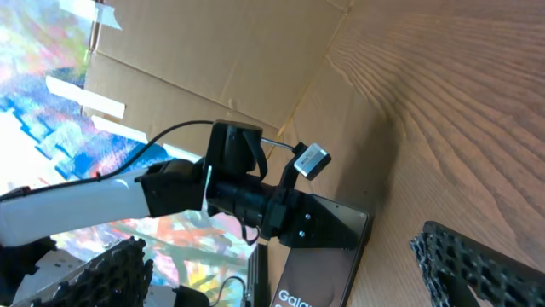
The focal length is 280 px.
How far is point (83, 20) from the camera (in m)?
0.741
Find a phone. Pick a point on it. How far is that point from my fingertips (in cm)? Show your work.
Where the fingertips would meet: at (269, 253), depth ≈ 9.5 cm
Phone: at (320, 269), depth ≈ 33.8 cm
Forward = object depth - fingertip depth = 33.8 - 9.5 = 24.3 cm
Right of the fingertips ≈ 6.2 cm
Down from the fingertips ≈ 10.8 cm
Straight-line distance = √(forward² + right² + down²) = √(24.3² + 6.2² + 10.8²) = 27.3 cm
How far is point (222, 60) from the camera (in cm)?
78.8
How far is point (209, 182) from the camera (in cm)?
37.2
